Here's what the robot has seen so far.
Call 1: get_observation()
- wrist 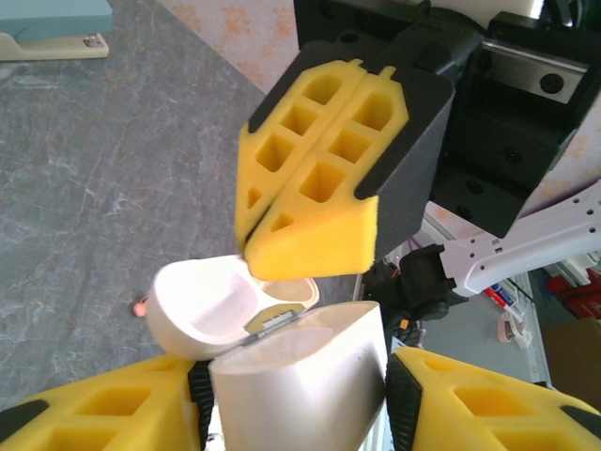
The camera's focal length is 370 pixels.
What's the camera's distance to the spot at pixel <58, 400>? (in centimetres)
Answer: 6.6cm
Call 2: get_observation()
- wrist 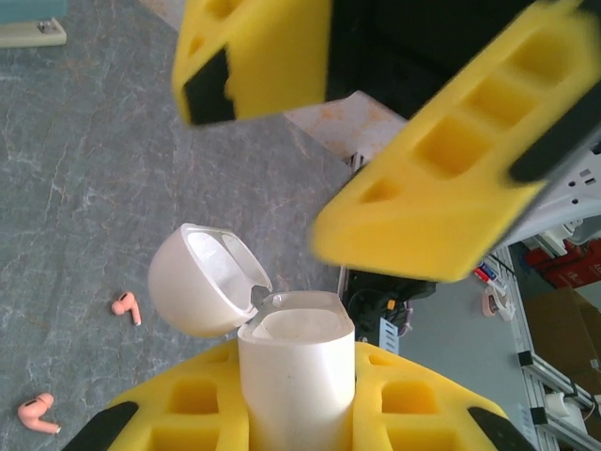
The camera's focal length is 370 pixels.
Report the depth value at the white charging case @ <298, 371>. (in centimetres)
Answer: 5.8cm
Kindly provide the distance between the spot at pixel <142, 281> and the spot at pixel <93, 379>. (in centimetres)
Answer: 9.8cm
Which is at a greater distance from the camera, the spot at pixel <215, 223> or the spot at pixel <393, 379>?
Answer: the spot at pixel <215, 223>
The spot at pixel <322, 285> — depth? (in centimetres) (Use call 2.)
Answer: 52.5cm
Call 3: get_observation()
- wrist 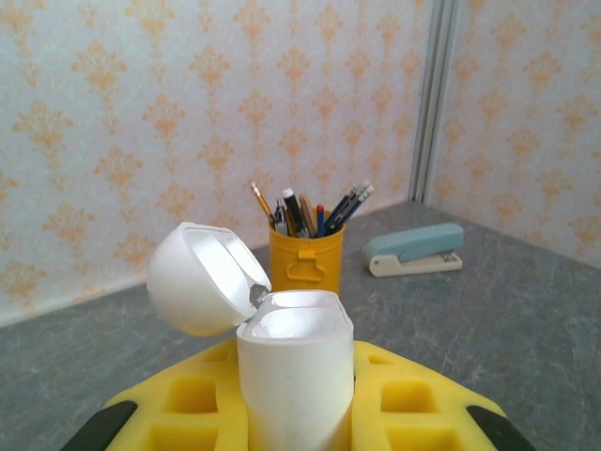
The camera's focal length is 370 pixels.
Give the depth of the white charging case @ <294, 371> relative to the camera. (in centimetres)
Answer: 5.8cm
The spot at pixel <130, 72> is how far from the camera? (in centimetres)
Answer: 46.6cm
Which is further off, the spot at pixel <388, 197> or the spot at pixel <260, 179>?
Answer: the spot at pixel <388, 197>
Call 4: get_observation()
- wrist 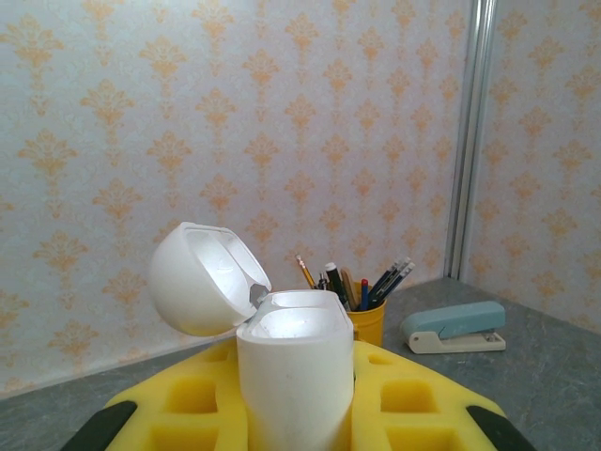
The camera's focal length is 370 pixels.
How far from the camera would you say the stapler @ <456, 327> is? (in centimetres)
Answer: 53.3cm
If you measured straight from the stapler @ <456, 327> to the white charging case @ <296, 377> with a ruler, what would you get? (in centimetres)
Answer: 54.3cm
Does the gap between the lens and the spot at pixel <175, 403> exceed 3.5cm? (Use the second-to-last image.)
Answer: yes
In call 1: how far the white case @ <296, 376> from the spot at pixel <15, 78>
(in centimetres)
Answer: 47.7cm
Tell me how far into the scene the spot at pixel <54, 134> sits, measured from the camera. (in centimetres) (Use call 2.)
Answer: 38.4cm
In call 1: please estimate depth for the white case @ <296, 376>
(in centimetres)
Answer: 5.9cm
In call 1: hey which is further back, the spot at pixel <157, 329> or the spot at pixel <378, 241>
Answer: the spot at pixel <378, 241>
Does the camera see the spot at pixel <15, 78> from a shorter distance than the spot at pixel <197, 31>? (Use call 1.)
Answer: yes
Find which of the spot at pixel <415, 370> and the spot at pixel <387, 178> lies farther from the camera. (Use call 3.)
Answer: the spot at pixel <387, 178>
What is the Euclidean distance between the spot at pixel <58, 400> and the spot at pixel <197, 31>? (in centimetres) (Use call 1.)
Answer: 72.8cm
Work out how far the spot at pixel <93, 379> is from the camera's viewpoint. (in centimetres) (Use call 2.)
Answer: 30.6cm
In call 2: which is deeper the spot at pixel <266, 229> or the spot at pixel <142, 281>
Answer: the spot at pixel <266, 229>
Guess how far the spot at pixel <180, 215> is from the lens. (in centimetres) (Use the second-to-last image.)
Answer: 57.1cm
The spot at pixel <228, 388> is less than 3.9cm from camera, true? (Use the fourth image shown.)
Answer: no
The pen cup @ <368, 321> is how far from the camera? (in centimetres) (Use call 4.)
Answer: 42.1cm
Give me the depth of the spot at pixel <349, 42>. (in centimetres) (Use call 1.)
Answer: 11.5cm
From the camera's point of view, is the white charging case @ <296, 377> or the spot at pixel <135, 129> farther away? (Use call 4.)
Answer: the spot at pixel <135, 129>
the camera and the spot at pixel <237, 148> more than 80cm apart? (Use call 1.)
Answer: no
